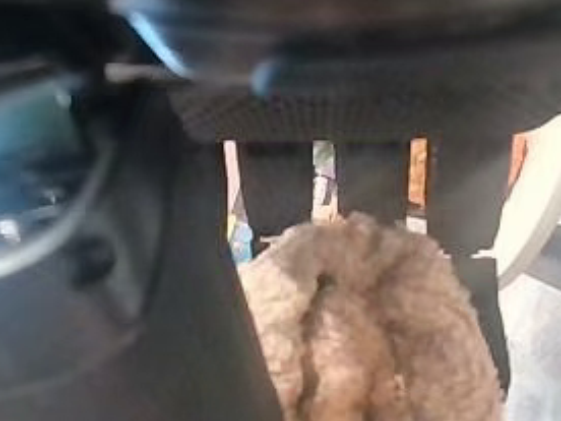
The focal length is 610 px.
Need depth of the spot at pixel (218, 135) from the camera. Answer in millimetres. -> Somewhere near 71 mm.
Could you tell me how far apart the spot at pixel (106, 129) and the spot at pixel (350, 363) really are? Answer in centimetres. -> ~4 cm
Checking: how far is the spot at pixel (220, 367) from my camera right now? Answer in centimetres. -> About 7 cm.
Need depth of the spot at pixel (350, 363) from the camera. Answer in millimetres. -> About 81 mm.
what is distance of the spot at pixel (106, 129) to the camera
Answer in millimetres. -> Estimated at 58 mm.
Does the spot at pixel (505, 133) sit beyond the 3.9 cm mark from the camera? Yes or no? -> yes
